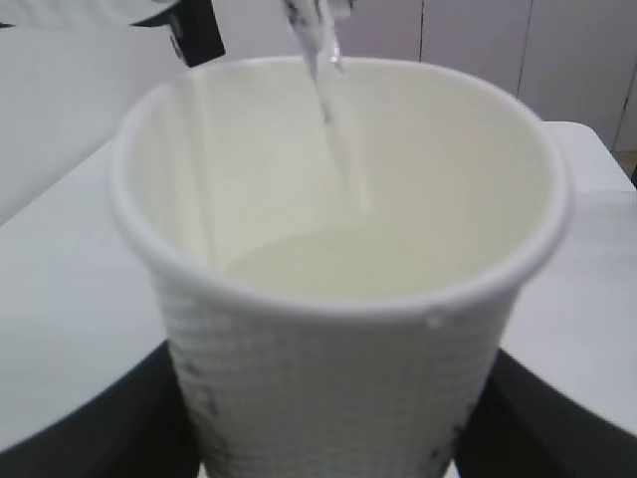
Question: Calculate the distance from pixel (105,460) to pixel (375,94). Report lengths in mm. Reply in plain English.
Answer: 93 mm or so.

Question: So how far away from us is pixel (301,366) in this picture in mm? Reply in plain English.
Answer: 64 mm.

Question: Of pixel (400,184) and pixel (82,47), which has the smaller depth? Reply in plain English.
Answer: Pixel (400,184) is closer to the camera.

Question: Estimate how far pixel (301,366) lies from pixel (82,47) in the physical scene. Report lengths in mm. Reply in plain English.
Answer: ~635 mm

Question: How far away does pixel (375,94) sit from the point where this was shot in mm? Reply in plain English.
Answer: Approximately 120 mm.

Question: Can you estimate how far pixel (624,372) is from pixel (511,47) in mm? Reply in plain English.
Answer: Roughly 1786 mm in a straight line.

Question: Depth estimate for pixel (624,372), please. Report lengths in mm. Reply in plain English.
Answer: Approximately 289 mm.

